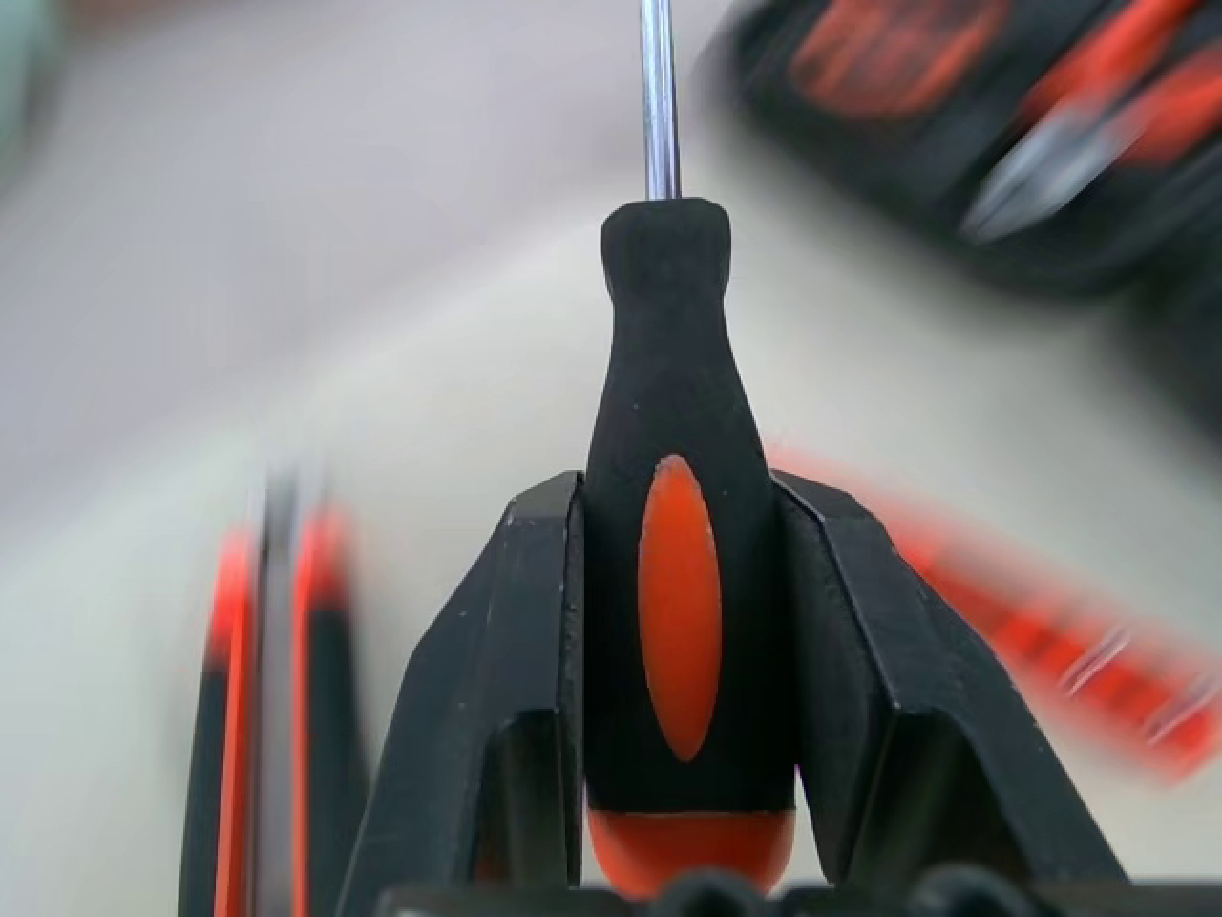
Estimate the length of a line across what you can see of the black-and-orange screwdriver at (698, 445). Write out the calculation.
True span ~ 1.9 cm
Opposite edges: (591, 449), (761, 444)
Span in the image = sqrt((761 - 591)**2 + (449 - 444)**2) = 170 px
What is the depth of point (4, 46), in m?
0.273
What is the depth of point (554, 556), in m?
0.071
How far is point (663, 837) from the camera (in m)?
0.073
